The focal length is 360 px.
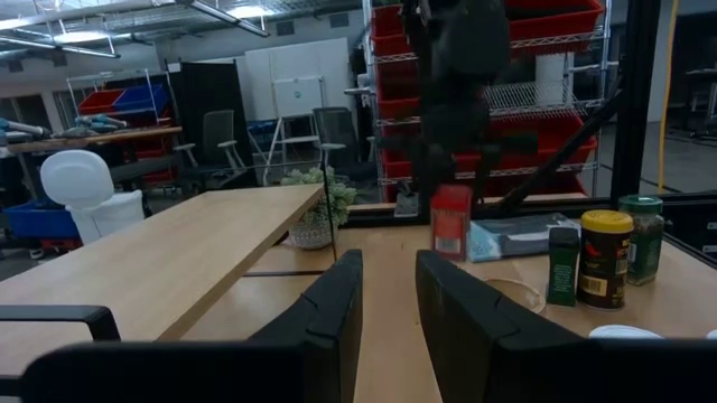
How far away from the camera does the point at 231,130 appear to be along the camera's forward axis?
13.291 feet

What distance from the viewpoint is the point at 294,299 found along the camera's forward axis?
50.3 centimetres

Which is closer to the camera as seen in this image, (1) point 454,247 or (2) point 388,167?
(1) point 454,247

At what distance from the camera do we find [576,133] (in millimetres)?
683

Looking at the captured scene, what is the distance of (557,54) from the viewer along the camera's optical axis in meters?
2.053

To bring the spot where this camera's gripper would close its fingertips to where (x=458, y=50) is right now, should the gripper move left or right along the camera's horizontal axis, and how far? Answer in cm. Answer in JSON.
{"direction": "right", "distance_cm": 8.1}

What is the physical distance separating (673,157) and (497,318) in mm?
5143

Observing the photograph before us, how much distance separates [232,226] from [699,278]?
0.574 metres

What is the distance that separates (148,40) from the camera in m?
4.397

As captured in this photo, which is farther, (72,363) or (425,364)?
(425,364)

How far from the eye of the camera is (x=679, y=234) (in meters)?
0.680

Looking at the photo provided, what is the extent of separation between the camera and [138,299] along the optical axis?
0.237 meters

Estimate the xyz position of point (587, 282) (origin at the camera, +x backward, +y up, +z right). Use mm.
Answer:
(-413, -88, 260)

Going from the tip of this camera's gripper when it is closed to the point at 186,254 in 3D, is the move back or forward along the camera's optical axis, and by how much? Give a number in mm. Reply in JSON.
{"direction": "forward", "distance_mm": 201}

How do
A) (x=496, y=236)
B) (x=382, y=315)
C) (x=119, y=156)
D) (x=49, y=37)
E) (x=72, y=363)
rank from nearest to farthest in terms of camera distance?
(x=72, y=363) → (x=382, y=315) → (x=496, y=236) → (x=119, y=156) → (x=49, y=37)

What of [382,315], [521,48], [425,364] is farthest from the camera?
[521,48]

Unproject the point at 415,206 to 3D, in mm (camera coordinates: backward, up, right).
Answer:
(-804, -2, 119)

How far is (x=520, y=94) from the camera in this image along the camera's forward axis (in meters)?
2.267

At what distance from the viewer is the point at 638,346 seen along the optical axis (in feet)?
0.118

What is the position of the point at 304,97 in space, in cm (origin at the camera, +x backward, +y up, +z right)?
(-442.8, 131.5, -69.8)

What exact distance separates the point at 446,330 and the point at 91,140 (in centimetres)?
349.8

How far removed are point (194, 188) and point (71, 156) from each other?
1.242 metres

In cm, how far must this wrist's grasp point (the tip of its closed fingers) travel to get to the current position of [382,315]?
35.5

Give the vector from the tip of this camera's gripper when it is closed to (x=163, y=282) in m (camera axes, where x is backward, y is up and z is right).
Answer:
(-0.149, -0.036, -0.153)

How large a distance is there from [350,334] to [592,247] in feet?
1.362

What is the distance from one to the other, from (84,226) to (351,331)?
303.3 centimetres
